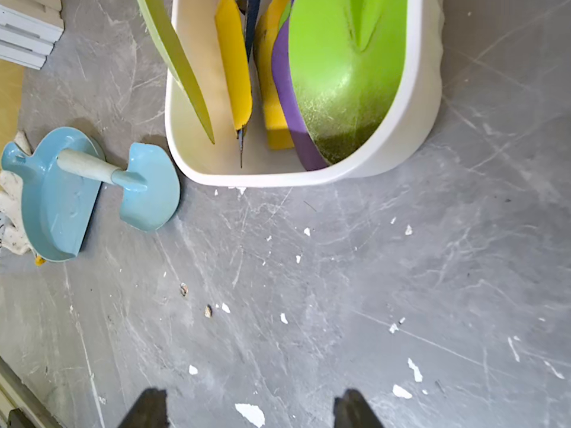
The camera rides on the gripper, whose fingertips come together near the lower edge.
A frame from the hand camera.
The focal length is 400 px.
**Question:** if the hand moves 20 cm straight ahead, does it still fall short of the white storage box near (430, 10)
Answer in JSON.
**Answer:** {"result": false}

**Question:** What is the separation between the fingertips and the light blue shovel near (148, 193) (centimetres)? Answer in JSON.
**Answer:** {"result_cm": 30.3}

**Question:** Before grasping the white storage box near (430, 10), what lateral and vertical alignment move is needed (centimetres)? Answer in JSON. Use signs: + is right and down.
**Answer:** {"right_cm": 8.0, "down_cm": -7.3}

